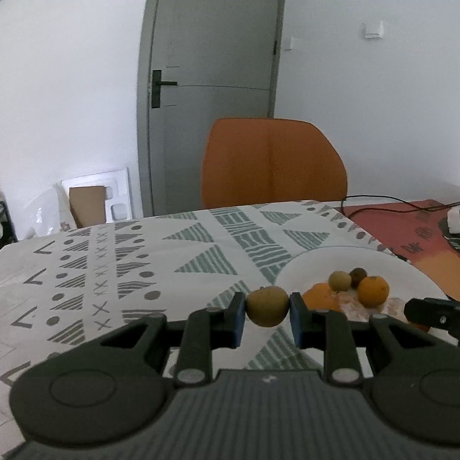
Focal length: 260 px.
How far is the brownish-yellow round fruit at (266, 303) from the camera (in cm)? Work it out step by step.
Actual size ≈ 2.2 cm
Endpoints: (266, 287), (266, 327)
Size in pixels = 327 - 287 = 40 px
Depth = focal length · actual size / size in pixels = 260 · 2.2 / 40 = 14.3 cm
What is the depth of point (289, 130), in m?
0.79
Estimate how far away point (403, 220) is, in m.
0.55
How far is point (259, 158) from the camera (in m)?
0.75
